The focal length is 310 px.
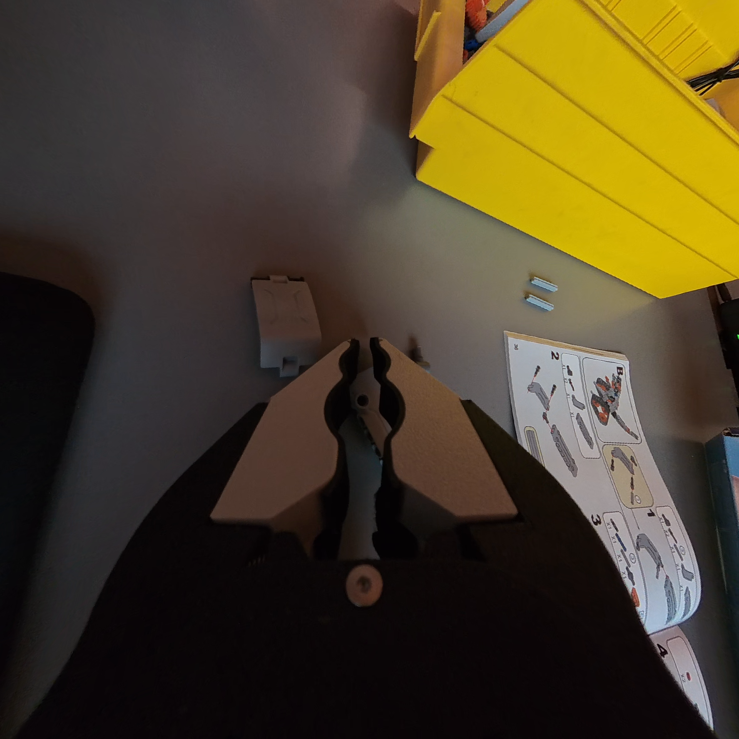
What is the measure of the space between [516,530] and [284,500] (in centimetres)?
4.8

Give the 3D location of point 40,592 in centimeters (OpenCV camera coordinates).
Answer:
(-10.1, 6.8, 9.5)

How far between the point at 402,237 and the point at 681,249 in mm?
204

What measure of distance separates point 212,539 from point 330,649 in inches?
1.22

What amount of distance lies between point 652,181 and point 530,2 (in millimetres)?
120

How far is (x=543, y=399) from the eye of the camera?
0.199m

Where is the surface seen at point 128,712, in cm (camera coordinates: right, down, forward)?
(-3.0, 4.3, 3.9)

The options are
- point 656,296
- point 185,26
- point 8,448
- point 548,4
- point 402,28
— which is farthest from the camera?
point 656,296

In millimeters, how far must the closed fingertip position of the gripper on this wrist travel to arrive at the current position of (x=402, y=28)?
247

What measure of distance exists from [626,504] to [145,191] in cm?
30.7

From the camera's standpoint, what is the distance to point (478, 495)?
0.224 ft

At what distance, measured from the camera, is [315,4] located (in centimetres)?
19.5

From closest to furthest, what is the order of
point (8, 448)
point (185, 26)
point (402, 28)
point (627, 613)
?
point (627, 613) → point (8, 448) → point (185, 26) → point (402, 28)

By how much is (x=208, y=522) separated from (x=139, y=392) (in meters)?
0.078

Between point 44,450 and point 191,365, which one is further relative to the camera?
point 191,365

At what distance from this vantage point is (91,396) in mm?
110

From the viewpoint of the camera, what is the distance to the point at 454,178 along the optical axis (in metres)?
0.191

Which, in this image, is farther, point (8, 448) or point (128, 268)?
point (128, 268)

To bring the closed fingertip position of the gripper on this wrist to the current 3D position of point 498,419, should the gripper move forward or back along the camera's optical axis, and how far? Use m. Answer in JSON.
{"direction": "forward", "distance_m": 0.030}

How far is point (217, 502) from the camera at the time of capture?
67mm

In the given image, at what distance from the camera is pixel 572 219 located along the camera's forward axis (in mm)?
208

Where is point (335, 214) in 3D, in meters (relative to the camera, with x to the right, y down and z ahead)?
(-0.018, -0.084, 0.168)

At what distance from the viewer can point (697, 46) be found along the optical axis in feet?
0.857

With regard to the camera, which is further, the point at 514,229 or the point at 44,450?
the point at 514,229

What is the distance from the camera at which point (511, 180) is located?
185 millimetres

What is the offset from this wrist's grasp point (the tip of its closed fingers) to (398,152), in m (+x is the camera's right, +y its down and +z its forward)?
(0.020, -0.125, 0.044)

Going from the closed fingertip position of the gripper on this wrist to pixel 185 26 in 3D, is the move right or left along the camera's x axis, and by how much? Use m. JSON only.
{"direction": "left", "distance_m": 0.091}
